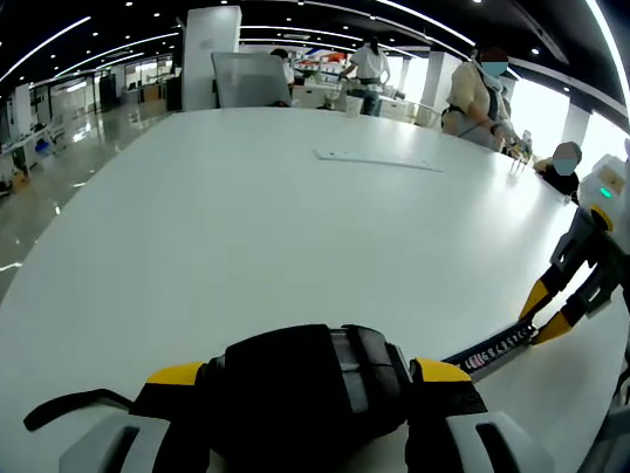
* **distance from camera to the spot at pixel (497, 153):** 110.4 cm.
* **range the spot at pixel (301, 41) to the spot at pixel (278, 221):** 649.3 cm.
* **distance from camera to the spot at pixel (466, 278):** 23.7 cm.
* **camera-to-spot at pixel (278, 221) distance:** 27.4 cm.
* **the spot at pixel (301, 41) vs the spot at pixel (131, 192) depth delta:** 437.8 cm.
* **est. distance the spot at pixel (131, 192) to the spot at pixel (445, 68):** 611.3 cm.
